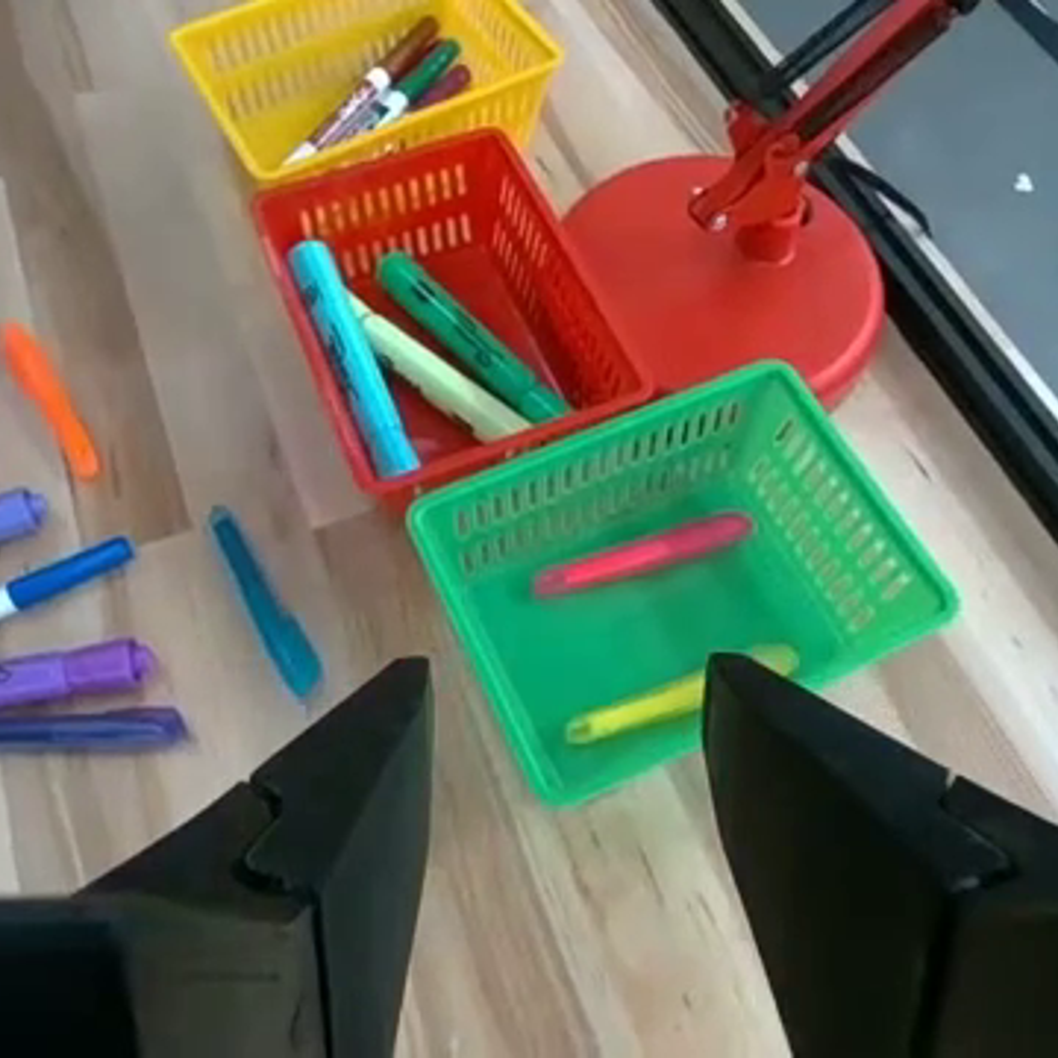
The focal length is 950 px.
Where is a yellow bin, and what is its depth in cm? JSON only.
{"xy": [277, 57], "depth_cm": 46.6}
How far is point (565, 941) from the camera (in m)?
0.313
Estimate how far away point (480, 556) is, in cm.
35.9
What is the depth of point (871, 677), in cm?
35.3
